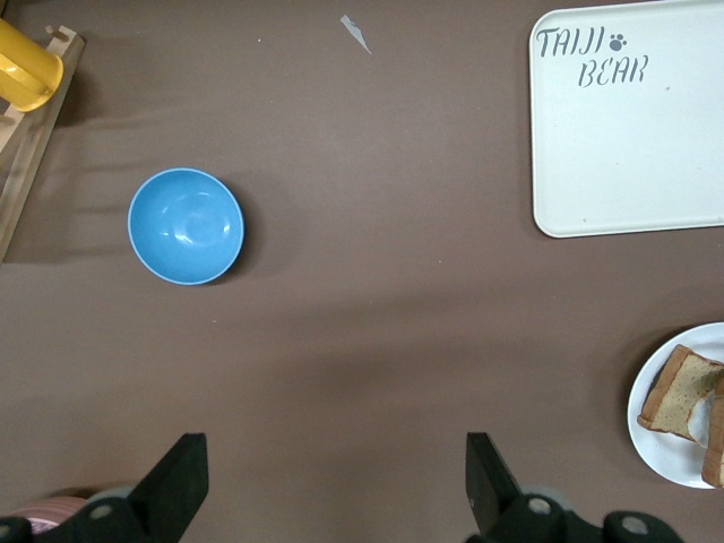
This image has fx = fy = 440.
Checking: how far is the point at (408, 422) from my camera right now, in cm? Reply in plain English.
Seen from the camera, the point at (408, 422) lies at a depth of 58.7 cm.
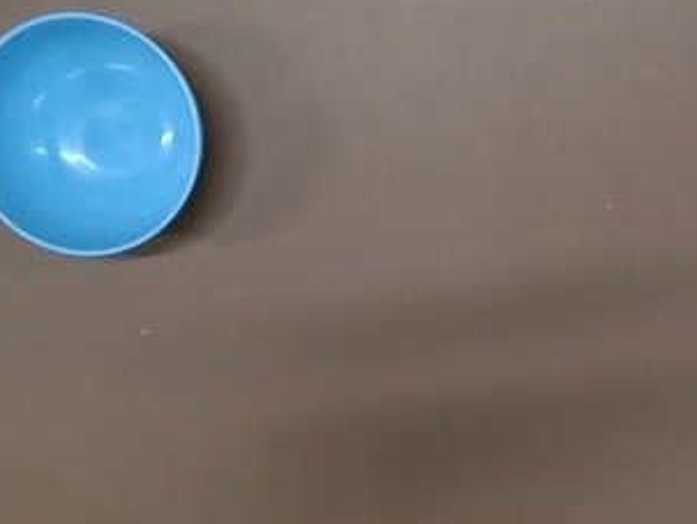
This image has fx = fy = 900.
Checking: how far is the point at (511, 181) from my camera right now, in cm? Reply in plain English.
Seen from the camera, the point at (511, 181) lies at a depth of 54.0 cm.
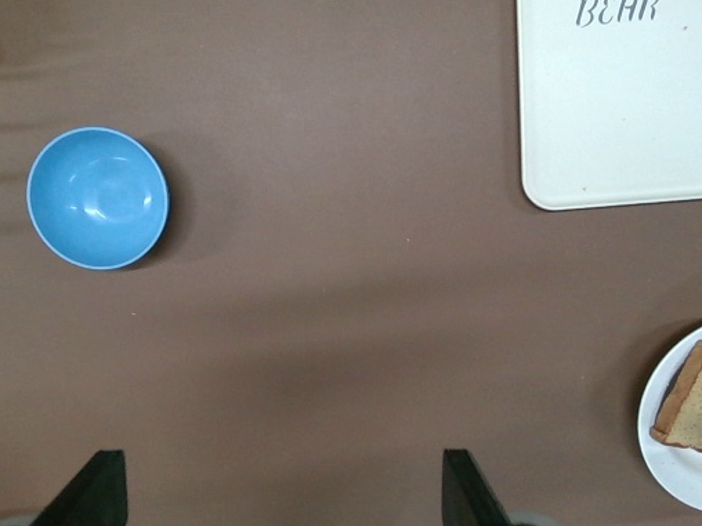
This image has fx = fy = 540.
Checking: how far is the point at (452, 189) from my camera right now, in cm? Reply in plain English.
Seen from the camera, the point at (452, 189) lies at a depth of 55.7 cm.
